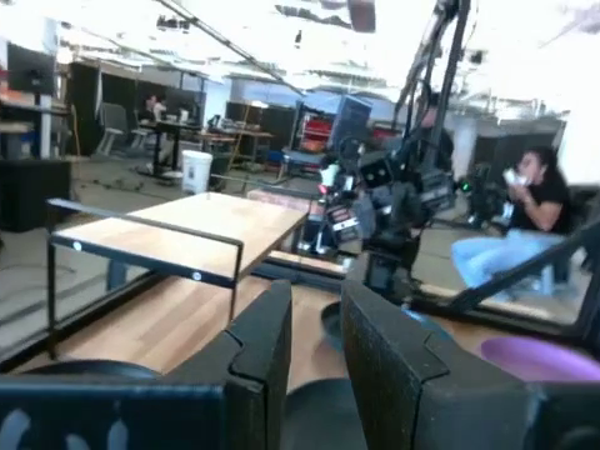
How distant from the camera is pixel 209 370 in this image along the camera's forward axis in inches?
2.34

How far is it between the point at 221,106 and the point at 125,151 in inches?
52.83

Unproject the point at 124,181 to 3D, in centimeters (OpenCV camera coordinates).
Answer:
(-214.5, -52.6, 484.4)

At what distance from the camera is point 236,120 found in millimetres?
4829

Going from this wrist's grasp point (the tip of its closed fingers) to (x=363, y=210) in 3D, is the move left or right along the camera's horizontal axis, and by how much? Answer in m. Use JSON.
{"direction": "right", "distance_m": 0.087}

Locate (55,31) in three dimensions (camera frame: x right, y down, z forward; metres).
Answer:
(-2.720, -2.148, 4.367)

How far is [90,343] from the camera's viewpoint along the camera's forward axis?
476 millimetres

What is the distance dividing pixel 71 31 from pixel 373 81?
3.549 metres

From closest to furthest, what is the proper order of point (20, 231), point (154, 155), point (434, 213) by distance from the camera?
point (434, 213) → point (20, 231) → point (154, 155)

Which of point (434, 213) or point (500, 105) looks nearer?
point (434, 213)

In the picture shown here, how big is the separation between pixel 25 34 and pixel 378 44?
3.716 meters

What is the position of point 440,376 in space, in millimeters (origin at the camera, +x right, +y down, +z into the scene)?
(20, 22, 60)

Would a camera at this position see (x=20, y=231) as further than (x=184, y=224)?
Yes

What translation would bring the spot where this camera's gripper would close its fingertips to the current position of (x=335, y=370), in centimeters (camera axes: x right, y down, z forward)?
(3.9, 16.4, 40.3)

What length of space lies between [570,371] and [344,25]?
4528 mm

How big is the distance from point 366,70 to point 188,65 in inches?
82.73

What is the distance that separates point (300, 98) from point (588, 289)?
4.281 meters

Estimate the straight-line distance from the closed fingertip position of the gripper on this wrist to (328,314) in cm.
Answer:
57.6

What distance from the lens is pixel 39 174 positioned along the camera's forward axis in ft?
10.545

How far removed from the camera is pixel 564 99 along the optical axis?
3.988 meters

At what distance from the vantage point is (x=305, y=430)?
1.259 ft

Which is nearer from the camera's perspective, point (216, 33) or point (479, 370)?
point (479, 370)

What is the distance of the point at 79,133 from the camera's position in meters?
4.700

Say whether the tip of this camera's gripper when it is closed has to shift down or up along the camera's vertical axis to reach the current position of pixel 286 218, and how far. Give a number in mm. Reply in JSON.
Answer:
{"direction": "up", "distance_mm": 31}

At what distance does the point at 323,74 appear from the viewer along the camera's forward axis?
4.575 meters

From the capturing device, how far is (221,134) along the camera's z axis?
16.035 ft

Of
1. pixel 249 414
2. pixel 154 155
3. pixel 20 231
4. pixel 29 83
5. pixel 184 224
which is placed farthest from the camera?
pixel 154 155
